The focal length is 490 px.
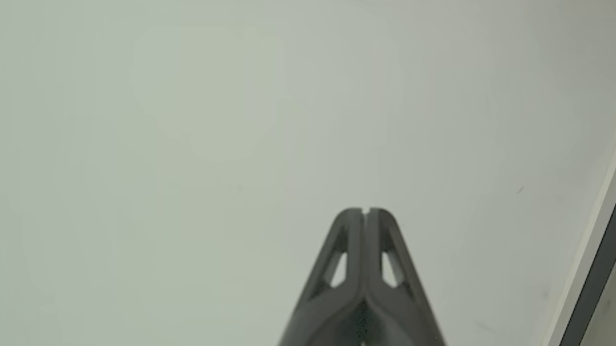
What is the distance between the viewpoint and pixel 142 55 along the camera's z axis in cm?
59.0

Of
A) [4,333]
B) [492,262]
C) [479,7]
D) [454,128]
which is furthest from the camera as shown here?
[4,333]

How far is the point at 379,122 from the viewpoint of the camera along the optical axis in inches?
24.24

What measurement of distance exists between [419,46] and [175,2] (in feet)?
0.94

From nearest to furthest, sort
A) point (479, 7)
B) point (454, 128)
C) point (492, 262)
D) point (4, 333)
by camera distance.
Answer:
point (479, 7) < point (454, 128) < point (492, 262) < point (4, 333)

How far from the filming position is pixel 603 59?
0.56 m

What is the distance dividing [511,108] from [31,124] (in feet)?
1.98

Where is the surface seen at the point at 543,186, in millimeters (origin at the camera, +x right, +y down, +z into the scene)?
(331, 21, 647)

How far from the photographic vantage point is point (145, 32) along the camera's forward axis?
0.58 m

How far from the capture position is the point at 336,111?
611 mm

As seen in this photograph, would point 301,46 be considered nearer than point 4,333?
Yes

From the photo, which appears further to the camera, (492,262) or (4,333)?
(4,333)

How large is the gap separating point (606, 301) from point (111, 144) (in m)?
0.76

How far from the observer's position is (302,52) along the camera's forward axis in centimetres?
57.9

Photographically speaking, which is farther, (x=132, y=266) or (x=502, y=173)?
(x=132, y=266)

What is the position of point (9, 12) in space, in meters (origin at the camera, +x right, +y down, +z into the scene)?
(-0.332, -0.180, 0.570)

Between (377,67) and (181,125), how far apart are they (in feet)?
0.84

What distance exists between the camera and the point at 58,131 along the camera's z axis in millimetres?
639

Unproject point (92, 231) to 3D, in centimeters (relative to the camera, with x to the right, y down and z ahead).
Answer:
(-29.4, 8.1, 70.9)

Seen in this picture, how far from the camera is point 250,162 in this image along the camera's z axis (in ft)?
2.13

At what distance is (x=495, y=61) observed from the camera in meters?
0.57

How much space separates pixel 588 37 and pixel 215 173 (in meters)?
0.51

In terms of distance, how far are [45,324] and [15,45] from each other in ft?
1.42
